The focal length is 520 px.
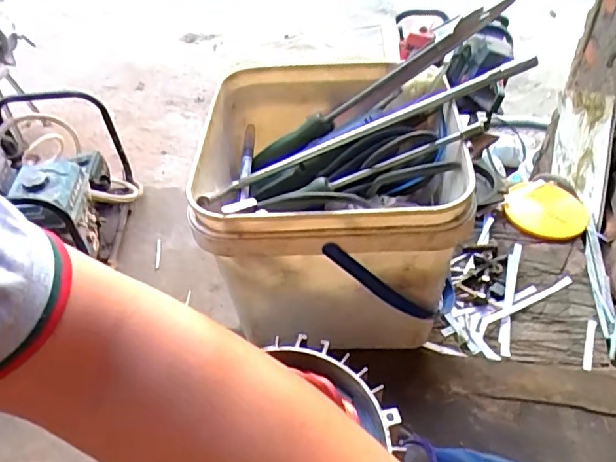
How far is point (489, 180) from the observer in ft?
2.072

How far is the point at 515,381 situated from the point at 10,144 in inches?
56.90

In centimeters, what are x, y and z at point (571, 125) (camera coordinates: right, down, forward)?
(55.0, -21.9, 108.6)

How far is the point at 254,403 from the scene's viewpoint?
21.6cm

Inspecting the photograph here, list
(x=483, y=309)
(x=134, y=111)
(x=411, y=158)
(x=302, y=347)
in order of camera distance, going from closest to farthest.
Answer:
1. (x=302, y=347)
2. (x=411, y=158)
3. (x=483, y=309)
4. (x=134, y=111)

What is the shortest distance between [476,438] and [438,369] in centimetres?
6.6

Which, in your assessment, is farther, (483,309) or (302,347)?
(483,309)

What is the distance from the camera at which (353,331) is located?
1.540 ft

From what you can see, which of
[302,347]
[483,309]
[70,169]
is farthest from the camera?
[70,169]

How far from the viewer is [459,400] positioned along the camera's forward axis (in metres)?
0.465

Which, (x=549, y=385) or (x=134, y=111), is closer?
(x=549, y=385)

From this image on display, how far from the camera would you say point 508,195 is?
61.1cm

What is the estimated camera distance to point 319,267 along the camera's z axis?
0.391m

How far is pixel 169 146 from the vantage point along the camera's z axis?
8.641 feet

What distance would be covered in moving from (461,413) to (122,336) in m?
0.348

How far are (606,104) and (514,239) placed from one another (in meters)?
0.494

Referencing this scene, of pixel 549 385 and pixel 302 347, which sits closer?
pixel 302 347

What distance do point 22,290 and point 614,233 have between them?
3.335ft

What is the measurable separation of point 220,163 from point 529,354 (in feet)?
1.126

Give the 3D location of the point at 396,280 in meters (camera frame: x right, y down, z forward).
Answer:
(0.069, 0.039, 0.407)

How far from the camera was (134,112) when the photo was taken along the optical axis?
2391 millimetres

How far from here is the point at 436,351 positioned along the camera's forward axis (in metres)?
0.503

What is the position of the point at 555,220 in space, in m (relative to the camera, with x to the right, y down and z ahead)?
(0.280, -0.011, 0.589)
